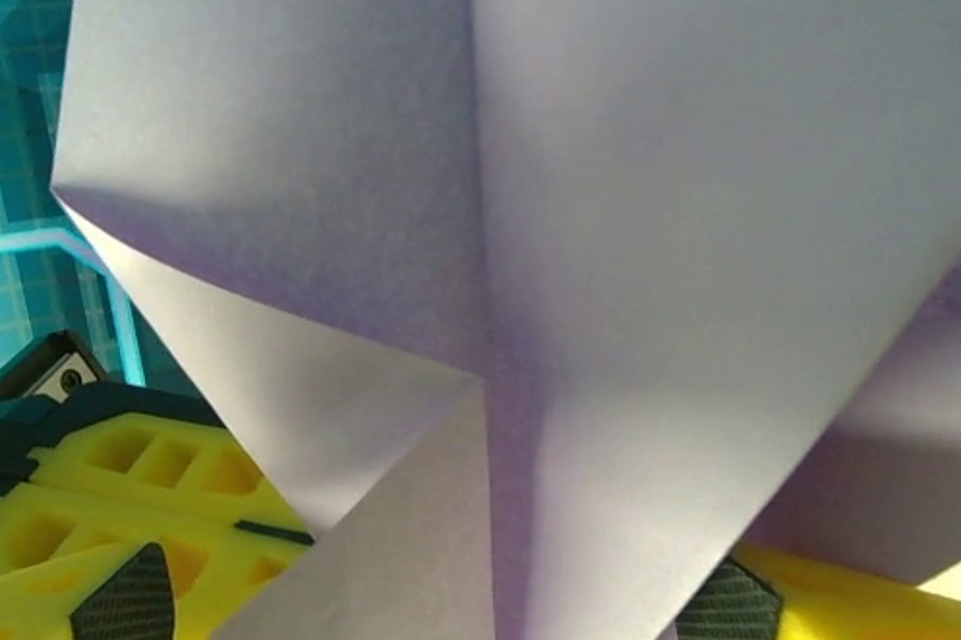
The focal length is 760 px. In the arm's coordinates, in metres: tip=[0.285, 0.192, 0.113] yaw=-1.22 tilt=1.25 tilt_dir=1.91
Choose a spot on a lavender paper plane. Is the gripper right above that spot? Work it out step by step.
Lavender paper plane: pixel (436, 182)
Where the gripper would land: (426, 578)
Gap right in the picture ≈ -0.007 m
Gap up in the picture ≈ 0.047 m
Picture right, in the arm's axes = (cos(yaw), sin(yaw)) = (cos(-1.22), sin(-1.22)) = (0.344, -0.939)
Picture up, in the arm's axes = (-sin(yaw), cos(yaw)) = (0.939, 0.344)
Move = gap right × picture right + gap up × picture up = -0.007 × (0.344, -0.939) + 0.047 × (0.939, 0.344) = (0.042, 0.023) m
New position = tip + move = (0.285, 0.192) + (0.042, 0.023) = (0.327, 0.215) m
Distance to move = √(0.042² + 0.023²) = 0.048 m
Lined up (within 0.02 m)? 0.048 ≥ 0.02, so no
